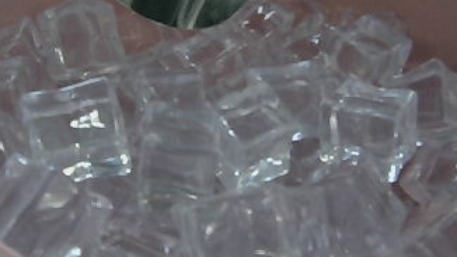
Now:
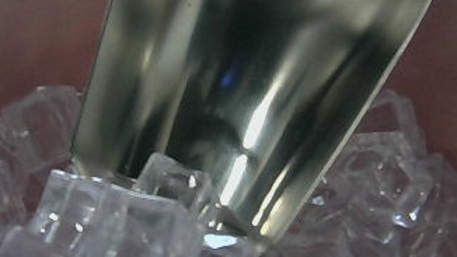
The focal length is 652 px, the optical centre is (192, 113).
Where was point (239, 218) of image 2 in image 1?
moved
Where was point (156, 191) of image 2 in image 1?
moved
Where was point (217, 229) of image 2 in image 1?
moved
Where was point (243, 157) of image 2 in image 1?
moved
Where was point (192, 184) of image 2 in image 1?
moved
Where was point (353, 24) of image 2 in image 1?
moved
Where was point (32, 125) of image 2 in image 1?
moved
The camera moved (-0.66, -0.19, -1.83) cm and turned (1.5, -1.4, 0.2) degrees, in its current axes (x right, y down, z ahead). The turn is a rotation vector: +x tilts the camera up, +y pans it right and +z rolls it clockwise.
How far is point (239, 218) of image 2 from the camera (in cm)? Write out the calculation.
Same point in image 1: it moved, so can't triangulate
Estimated depth ≈ 19.4 cm
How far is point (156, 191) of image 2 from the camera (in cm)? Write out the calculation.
Same point in image 1: it moved, so can't triangulate
Estimated depth ≈ 19.1 cm
